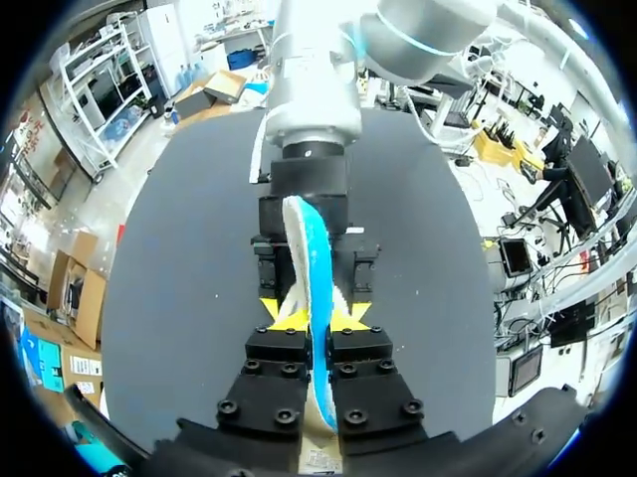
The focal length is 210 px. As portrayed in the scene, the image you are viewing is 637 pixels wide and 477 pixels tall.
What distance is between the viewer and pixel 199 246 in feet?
0.92

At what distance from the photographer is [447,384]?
0.613 feet

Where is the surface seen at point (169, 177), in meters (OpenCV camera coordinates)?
(-0.324, -0.120, 0.356)

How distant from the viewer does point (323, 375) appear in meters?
0.10

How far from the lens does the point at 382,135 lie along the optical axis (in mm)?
397

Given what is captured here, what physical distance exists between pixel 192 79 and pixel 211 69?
1.177 ft

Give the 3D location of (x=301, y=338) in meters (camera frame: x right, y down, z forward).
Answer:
(-0.008, 0.044, 0.080)

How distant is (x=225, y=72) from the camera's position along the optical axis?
3.177 ft

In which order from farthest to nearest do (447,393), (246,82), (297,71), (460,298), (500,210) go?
(500,210), (246,82), (460,298), (447,393), (297,71)

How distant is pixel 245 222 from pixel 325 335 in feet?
0.80

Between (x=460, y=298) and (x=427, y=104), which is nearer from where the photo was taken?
(x=460, y=298)

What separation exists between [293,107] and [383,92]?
1.30 m

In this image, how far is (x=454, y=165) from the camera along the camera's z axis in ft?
4.81

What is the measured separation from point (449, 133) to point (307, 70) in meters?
1.61

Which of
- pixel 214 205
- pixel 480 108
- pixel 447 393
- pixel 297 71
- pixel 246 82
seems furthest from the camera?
pixel 480 108

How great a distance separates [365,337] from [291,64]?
21.9cm

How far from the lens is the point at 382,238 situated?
0.29m

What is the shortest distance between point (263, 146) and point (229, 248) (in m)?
0.22

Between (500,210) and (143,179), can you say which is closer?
(500,210)

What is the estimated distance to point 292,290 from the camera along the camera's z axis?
21.0 centimetres

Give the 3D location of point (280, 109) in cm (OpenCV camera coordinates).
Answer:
(-3.5, -10.8, 15.9)

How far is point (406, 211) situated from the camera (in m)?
0.31

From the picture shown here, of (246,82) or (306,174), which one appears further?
(246,82)
